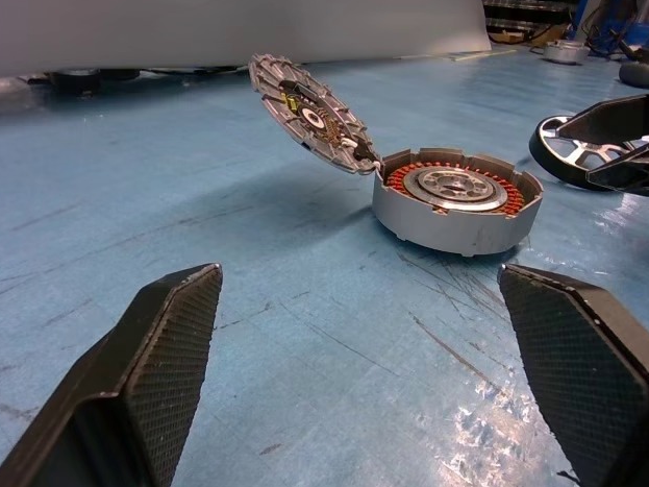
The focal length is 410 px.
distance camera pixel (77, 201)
26.0 centimetres

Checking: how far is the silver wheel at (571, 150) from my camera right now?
33.0 centimetres

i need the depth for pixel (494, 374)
15.7 centimetres

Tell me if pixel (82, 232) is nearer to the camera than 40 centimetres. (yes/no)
yes

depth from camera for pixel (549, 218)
27.3 centimetres

